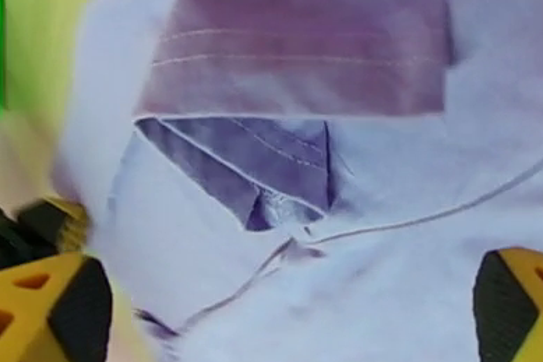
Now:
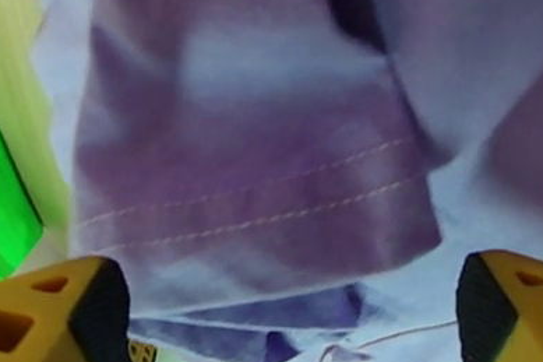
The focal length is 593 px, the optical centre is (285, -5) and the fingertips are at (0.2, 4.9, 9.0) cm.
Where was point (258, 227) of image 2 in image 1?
[324, 62]
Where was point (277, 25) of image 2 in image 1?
out of view
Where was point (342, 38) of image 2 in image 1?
out of view
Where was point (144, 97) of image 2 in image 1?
out of view
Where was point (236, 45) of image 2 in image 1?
out of view
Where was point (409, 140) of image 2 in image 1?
[442, 33]
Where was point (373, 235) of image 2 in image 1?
[402, 91]
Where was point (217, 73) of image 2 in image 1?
out of view
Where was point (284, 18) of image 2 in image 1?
out of view
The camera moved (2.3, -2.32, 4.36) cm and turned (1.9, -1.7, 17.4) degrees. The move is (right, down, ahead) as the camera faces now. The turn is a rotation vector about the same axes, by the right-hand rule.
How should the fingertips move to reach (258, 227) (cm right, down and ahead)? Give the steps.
In image 1: (324, 62)
Lens distortion: too large to triangulate
Depth ≈ 9.8 cm
Right of the camera ≈ -0.5 cm
Down from the camera ≈ 4.0 cm
From the fingertips = (right, down, depth) - fingertips = (-0.5, 4.0, 9.8) - (0.2, 4.9, 9.0) = (-0.7, -0.9, 0.8) cm
Between the fingers? maybe
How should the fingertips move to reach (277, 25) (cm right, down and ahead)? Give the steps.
In image 1: out of view, so can't triangulate
Depth ≈ 9.5 cm
Right of the camera = (x - centre x) × depth / focal length = (277 - 285) × 9.5 / 593 = -0.1 cm
Down from the camera = (y - centre y) × depth / focal length = (25 - (-5)) × 9.5 / 593 = 0.5 cm
From the fingertips = (right, down, depth) - fingertips = (-0.1, 0.5, 9.5) - (0.2, 4.9, 9.0) = (-0.3, -4.4, 0.5) cm
Between the fingers? no
